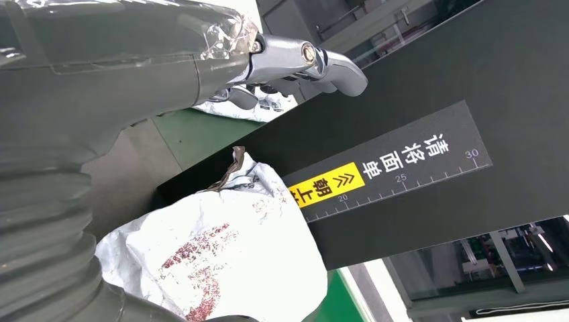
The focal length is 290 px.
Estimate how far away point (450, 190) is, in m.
0.18
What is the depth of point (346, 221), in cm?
21.5
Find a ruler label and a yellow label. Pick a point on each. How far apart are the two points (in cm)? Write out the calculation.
Ruler label: at (431, 150), depth: about 17.7 cm
Yellow label: at (340, 180), depth: about 20.7 cm
Difference across the image: about 5.5 cm
Depth difference = 20.7 - 17.7 = 3.0 cm
Total distance = sqrt(difference across the image^2 + depth difference^2) = sqrt(5.5^2 + 3.0^2) = 6.3 cm
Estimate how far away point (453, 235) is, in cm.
18.7
